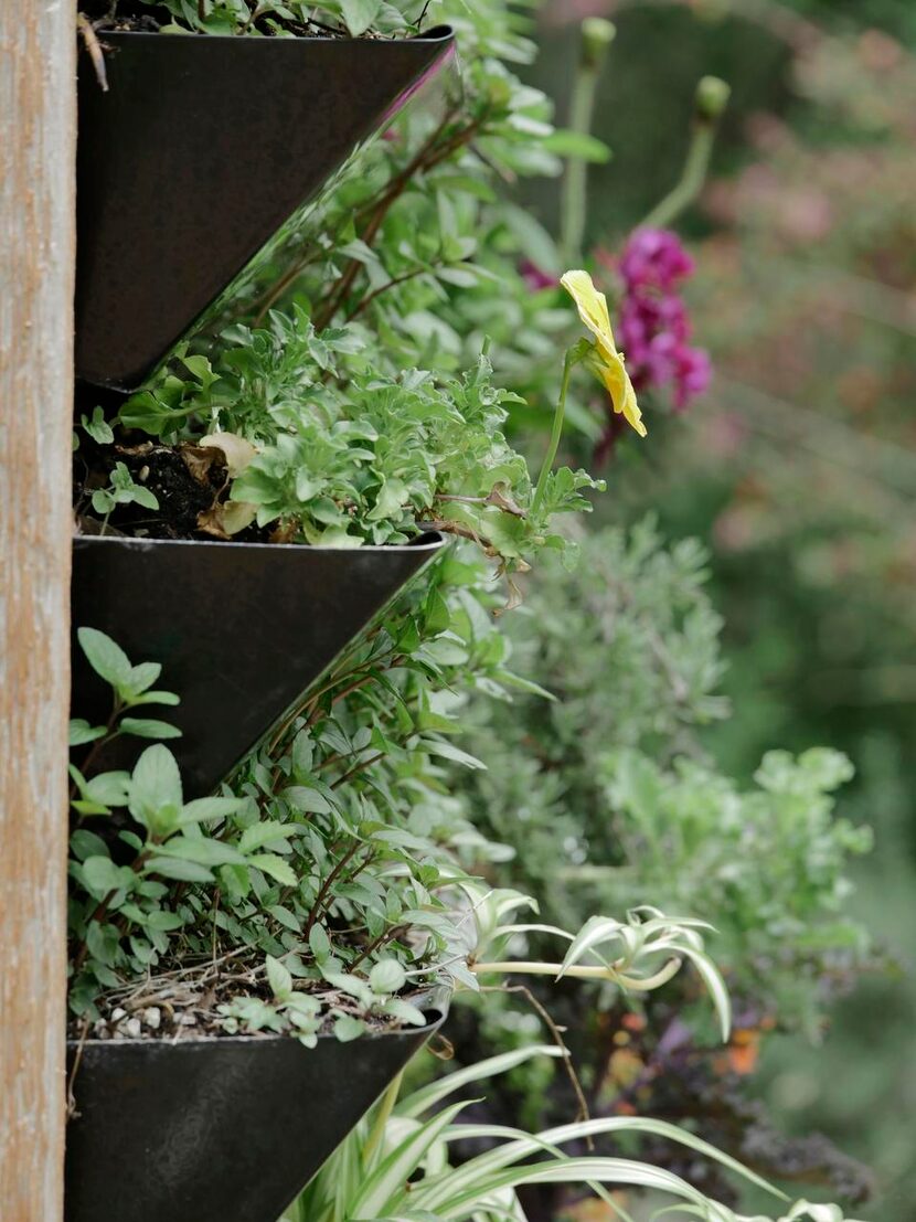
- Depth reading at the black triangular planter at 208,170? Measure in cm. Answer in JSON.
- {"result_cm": 60.6}
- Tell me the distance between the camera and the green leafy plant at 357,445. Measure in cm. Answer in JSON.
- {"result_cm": 64.7}
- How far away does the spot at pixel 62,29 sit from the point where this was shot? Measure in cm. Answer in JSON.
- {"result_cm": 58.4}
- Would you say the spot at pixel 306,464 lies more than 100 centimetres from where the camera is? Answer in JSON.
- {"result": false}
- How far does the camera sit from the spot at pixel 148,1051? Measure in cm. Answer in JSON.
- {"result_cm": 60.1}
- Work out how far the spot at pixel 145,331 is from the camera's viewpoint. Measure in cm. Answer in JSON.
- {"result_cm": 61.6}
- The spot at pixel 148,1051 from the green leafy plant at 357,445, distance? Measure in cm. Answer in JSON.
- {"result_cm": 20.6}
